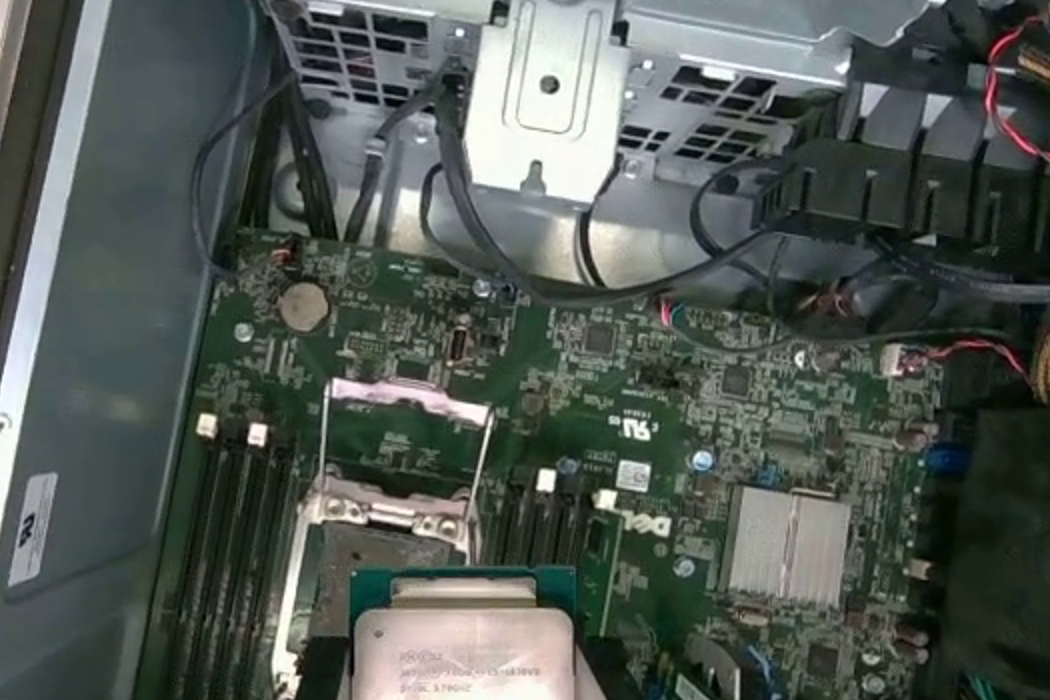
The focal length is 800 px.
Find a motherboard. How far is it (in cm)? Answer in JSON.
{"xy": [395, 415], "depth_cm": 32.7}
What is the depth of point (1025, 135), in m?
0.25
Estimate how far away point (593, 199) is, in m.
0.25
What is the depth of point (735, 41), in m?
0.26
